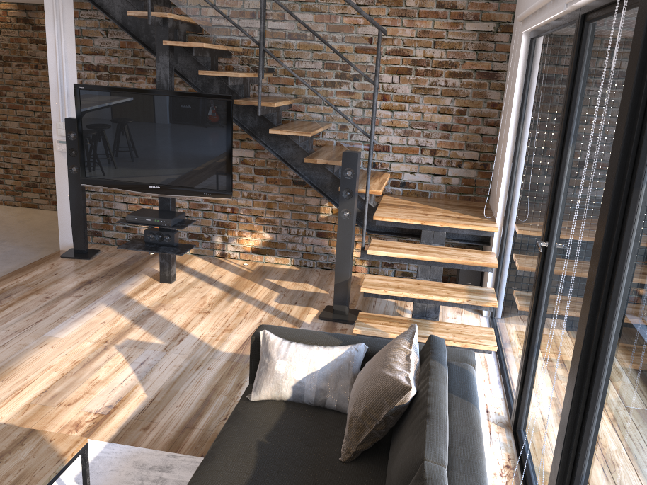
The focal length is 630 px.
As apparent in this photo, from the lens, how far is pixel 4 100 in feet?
25.2

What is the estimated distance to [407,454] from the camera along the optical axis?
1.93m

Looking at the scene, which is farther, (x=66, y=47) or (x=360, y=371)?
(x=66, y=47)

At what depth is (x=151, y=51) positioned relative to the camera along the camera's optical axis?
16.1 ft

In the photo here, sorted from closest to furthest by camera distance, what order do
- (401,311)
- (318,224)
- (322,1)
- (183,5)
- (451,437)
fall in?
(451,437), (183,5), (401,311), (322,1), (318,224)

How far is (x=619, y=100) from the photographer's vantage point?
6.89ft

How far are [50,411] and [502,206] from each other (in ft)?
10.5

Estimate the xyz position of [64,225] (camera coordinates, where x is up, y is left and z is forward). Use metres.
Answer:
(0.16, 2.46, 6.00)

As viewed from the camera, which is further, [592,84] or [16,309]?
[16,309]

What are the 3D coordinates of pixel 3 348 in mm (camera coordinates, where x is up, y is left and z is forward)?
(-641, 1931, 3785)

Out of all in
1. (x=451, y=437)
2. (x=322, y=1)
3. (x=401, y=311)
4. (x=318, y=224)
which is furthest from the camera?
(x=318, y=224)

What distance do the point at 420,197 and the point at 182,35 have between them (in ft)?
7.54

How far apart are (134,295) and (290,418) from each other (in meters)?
2.61

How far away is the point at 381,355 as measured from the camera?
2434mm

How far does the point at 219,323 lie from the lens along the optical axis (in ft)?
14.2

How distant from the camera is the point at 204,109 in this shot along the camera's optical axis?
4.48 meters

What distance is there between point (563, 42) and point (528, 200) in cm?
91

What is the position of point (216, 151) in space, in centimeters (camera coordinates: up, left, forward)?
(66, 77, 455)

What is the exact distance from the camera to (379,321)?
4.05m

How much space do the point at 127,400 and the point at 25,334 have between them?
3.73 ft

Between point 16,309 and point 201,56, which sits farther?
point 201,56

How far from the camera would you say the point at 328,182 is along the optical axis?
16.3 feet

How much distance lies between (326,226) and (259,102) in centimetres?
153
